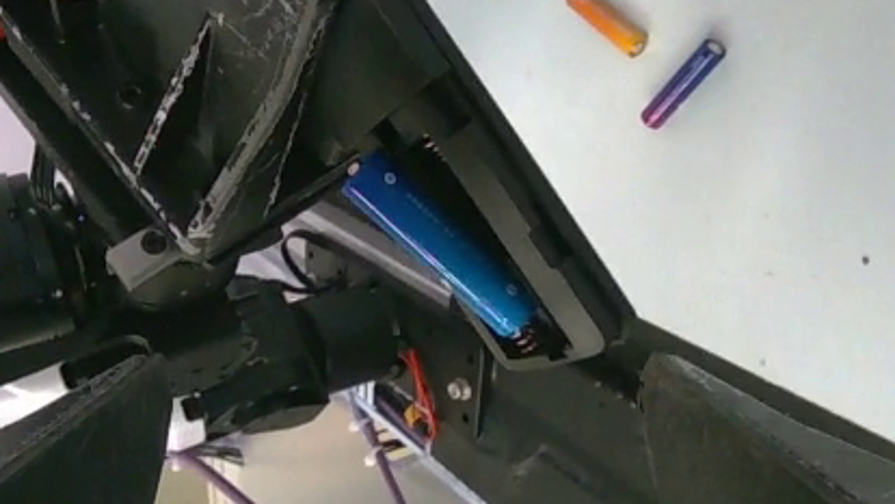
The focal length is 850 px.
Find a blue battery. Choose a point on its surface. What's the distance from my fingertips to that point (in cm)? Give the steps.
Where the fingertips would meet: pixel (404, 367), depth ≈ 14.9 cm
Blue battery: pixel (381, 191), depth ≈ 15.5 cm
Forward = object depth - fingertip depth = 15.5 - 14.9 = 0.6 cm
Right of the fingertips ≈ -0.4 cm
Down from the fingertips ≈ -3.1 cm
Distance = sqrt(forward^2 + right^2 + down^2) = sqrt(0.6^2 + (-0.4)^2 + (-3.1)^2) = 3.2 cm
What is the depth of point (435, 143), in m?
0.14
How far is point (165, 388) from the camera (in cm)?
14.6
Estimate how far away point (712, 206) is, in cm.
34.5
